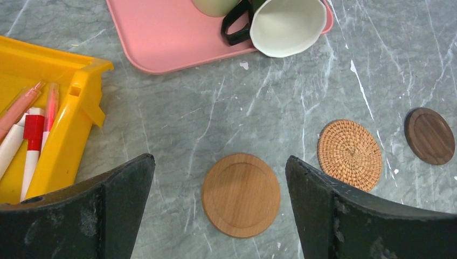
- What is the fingertip distance to the woven coaster near (348,148)?
- Roughly 231 mm
- Gripper fingertips — closer to the wooden coaster near (240,191) or the pink tray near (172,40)?
- The wooden coaster
- How far does the TCP still need to travel forward to reach the level of the yellow bin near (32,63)?
- Roughly 98 mm
- Relative to where the hand is now, is the yellow bin left or right?
- Left
